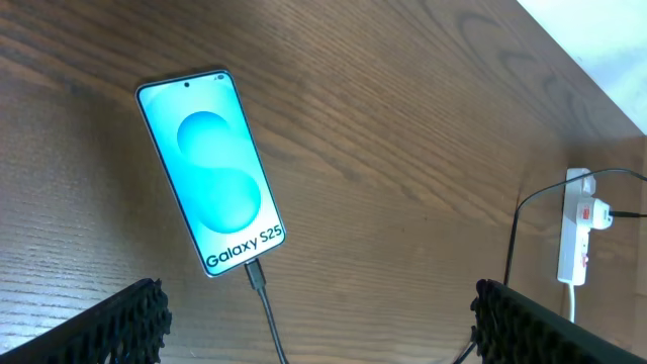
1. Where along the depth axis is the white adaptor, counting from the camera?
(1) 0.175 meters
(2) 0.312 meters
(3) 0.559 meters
(3) 0.559 meters
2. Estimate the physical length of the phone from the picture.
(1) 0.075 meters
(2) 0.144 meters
(2) 0.144 meters
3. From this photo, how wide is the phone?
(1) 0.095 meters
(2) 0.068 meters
(2) 0.068 meters
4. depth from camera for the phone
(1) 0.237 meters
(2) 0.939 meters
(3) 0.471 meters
(1) 0.237 meters
